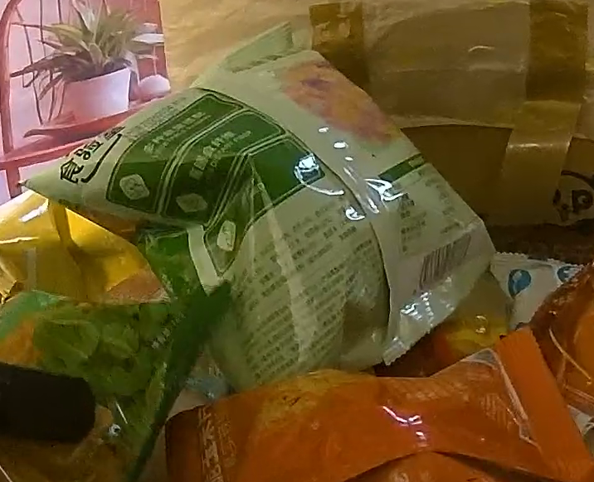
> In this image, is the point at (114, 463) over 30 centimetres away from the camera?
nope
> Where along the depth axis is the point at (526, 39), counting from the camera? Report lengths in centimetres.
27.3 centimetres
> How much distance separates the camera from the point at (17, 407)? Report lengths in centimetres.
14.9 centimetres
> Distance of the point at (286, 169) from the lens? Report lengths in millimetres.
206 millimetres
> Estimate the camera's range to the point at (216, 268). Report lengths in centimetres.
20.0 centimetres
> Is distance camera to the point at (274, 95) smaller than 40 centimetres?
yep
